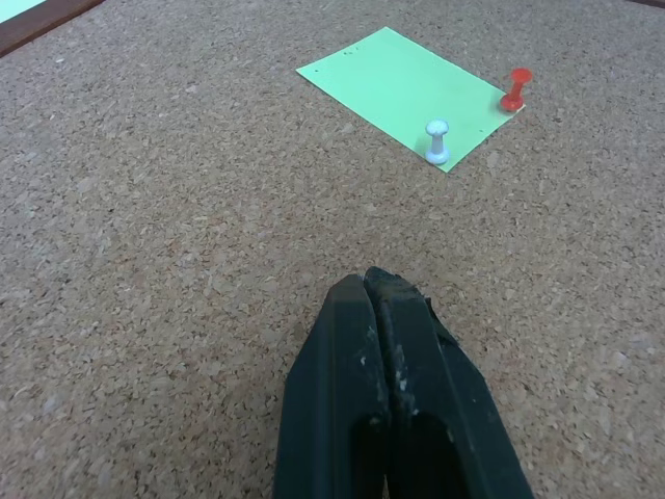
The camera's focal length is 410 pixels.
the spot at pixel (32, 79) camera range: 155 millimetres.
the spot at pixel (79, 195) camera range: 124 millimetres.
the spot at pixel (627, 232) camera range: 119 millimetres.
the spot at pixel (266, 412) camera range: 91 millimetres.
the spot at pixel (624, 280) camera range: 110 millimetres.
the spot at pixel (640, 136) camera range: 142 millimetres.
